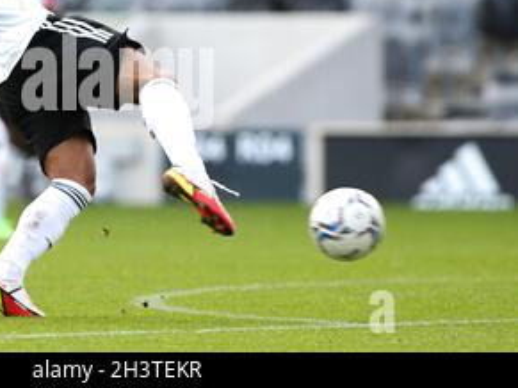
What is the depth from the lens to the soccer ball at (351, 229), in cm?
818.8
